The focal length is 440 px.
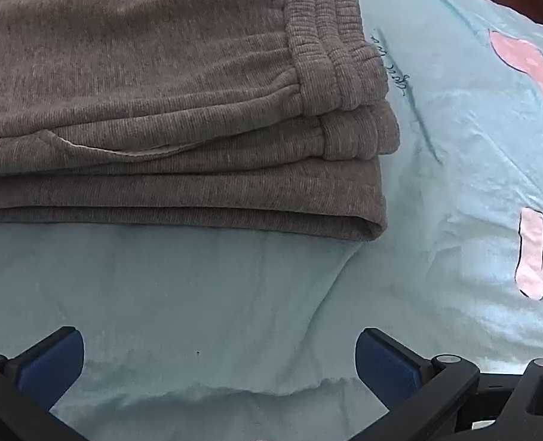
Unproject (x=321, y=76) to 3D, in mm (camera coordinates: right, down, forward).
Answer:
(28, -76, 231)

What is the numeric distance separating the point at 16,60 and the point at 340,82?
20.1 centimetres

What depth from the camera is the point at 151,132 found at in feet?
0.695

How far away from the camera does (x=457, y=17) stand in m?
0.460

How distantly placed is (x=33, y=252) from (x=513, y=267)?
323 mm

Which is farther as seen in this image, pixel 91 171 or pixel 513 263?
pixel 513 263

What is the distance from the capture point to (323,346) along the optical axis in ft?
0.772

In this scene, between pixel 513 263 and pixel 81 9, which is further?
pixel 513 263

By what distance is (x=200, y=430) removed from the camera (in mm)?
198

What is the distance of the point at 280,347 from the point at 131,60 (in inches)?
7.54

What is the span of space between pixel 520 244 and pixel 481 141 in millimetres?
96

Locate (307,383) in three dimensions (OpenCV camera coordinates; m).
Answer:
(0.020, 0.084, 0.222)

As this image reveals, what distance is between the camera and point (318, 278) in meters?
0.256

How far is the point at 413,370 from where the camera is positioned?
10.1 centimetres

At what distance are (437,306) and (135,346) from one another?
184 mm

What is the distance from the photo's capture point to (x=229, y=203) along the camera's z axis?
237mm

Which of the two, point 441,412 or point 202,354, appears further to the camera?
point 202,354

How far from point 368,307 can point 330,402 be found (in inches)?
2.43

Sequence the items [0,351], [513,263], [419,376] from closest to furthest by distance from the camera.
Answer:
[419,376], [0,351], [513,263]

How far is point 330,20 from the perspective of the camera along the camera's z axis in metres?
0.262

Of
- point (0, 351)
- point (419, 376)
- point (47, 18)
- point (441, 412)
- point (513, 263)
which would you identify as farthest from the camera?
point (513, 263)

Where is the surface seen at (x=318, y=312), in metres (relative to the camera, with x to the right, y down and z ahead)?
(0.026, 0.051, 0.246)

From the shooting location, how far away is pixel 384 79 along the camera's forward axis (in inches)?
9.27
